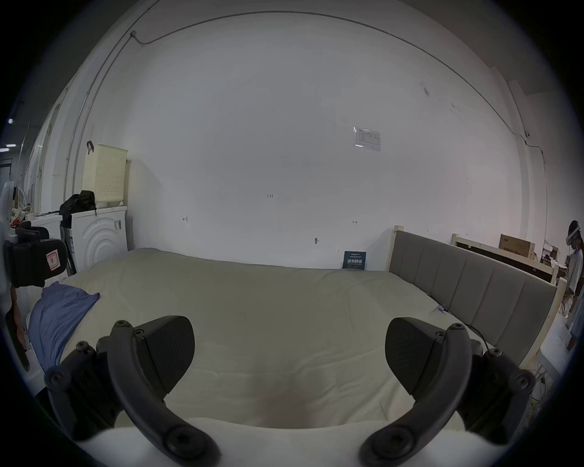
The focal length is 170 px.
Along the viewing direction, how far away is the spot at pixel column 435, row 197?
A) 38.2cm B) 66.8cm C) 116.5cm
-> C
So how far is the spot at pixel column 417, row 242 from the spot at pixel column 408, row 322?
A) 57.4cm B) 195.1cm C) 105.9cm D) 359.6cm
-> C
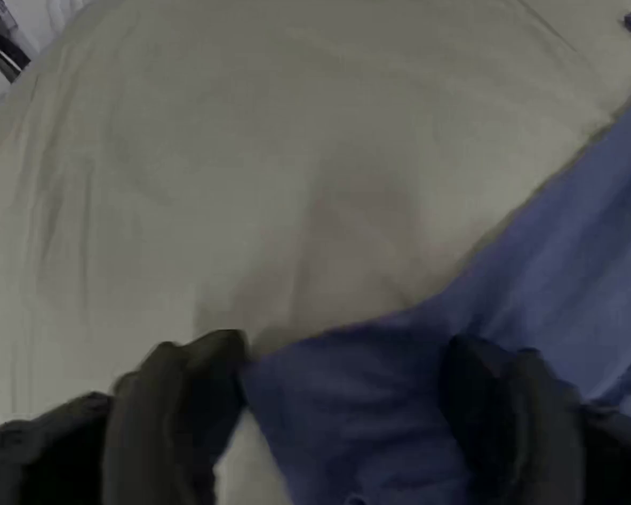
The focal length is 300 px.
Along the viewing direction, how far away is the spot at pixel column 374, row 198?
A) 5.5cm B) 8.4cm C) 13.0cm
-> C
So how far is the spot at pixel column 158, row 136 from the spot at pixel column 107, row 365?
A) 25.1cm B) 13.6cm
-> B
